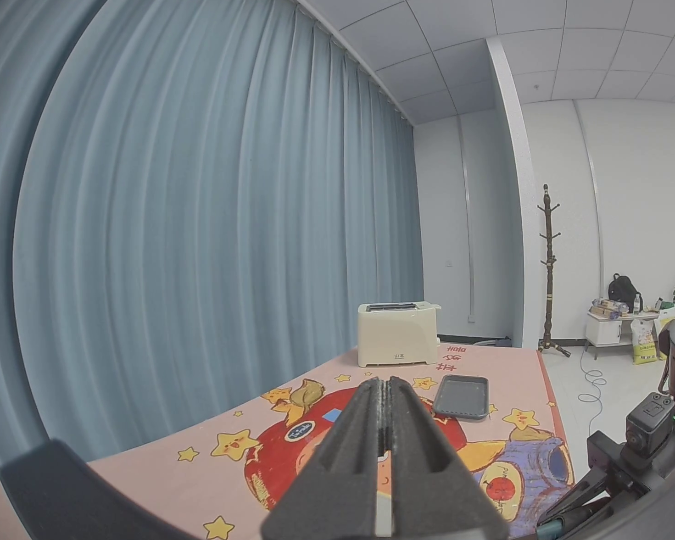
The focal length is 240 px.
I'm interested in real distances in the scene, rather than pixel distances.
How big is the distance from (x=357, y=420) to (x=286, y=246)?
123.3 cm

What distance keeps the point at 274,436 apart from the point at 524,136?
2.06 meters

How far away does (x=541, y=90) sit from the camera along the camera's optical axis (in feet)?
5.31

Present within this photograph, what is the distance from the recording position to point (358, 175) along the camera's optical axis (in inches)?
69.93

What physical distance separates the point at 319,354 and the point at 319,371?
2.659 feet

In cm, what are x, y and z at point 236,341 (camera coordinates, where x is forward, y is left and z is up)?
(99.9, 44.4, -30.7)

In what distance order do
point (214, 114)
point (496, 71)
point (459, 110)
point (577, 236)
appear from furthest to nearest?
point (459, 110) → point (577, 236) → point (496, 71) → point (214, 114)

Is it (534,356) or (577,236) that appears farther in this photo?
(577,236)

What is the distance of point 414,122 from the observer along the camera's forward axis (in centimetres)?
279.3

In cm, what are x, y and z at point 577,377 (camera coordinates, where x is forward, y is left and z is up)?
(128.4, -195.2, -95.5)

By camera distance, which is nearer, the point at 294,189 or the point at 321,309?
the point at 294,189

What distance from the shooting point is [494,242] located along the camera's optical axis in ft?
7.69

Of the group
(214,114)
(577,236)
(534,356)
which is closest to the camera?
(534,356)

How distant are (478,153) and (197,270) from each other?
304.4cm

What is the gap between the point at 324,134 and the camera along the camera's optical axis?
145.9 cm

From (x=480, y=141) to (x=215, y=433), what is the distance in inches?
132.01

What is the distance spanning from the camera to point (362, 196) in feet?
5.95

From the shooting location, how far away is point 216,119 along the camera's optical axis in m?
0.90

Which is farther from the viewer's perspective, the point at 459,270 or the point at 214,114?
the point at 459,270

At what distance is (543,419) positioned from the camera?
0.29 metres

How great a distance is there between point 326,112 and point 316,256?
3.307 feet

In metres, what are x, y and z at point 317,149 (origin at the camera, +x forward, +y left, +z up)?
(1.408, 0.143, 0.752)

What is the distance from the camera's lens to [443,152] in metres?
2.64
